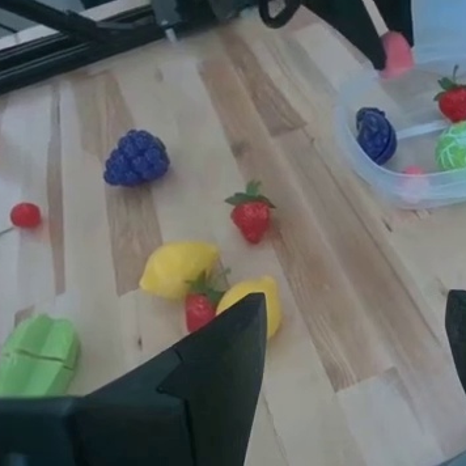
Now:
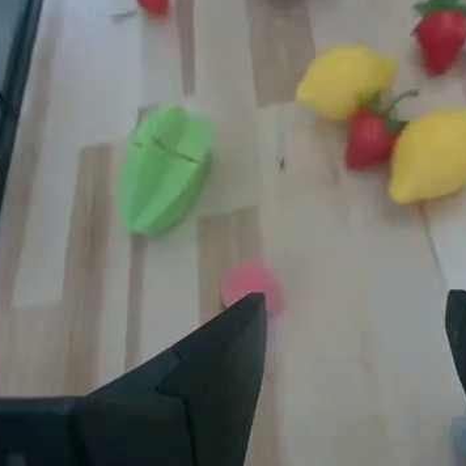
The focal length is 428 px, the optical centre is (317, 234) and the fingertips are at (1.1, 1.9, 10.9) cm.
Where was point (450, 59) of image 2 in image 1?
[260, 234]
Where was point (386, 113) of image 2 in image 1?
[212, 286]
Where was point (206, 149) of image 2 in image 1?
[70, 345]
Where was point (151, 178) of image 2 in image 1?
[19, 383]
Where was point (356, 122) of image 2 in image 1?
[187, 301]
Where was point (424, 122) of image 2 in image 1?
[235, 291]
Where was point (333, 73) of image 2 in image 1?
[166, 265]
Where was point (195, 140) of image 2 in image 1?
[59, 340]
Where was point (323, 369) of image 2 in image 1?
out of view
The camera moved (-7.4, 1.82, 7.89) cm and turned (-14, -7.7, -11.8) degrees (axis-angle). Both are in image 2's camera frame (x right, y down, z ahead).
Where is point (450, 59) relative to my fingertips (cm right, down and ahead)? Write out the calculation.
Match in image 1: (260, 234)
Lens distortion: small
Corrected for the turn = (260, 234) rotated by (14, 7.7, 11.8) degrees = (329, 122)
Disparity in x = 329 - 450 = -121 px
Pixels from centre = 329 - 317 = 12 px
Depth = (focal length · move right - pixels from centre · move ahead) / disparity = (428 · (-7.4) - 12 · 7.89) / (-121) = (-3167.2 - 94.68) / (-121) = -3261.88 / (-121) = 27.0 cm
Right of the camera ≈ 8.5 cm
Down from the camera ≈ -11.1 cm
From the fingertips = (right, down, depth) - fingertips = (8.5, -11.1, 27.0) - (1.1, 1.9, 10.9) = (7.4, -13.0, 16.1) cm
Would closing now pinch that exact spot? no
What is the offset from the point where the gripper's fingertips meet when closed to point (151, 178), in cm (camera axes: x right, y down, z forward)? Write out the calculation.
Match in image 1: (19, 383)
Lens distortion: too large to triangulate
Estimated depth ≈ 24.0 cm
Right of the camera = (x - centre x) · depth / focal length = (151 - 317) · 24.0 / 428 = -9.3 cm
Down from the camera = (y - centre y) · depth / focal length = (178 - 234) · 24.0 / 428 = -3.1 cm
From the fingertips = (right, down, depth) - fingertips = (-9.3, -3.1, 24.0) - (1.1, 1.9, 10.9) = (-10.4, -5.0, 13.1) cm
Would closing now pinch that exact spot? no
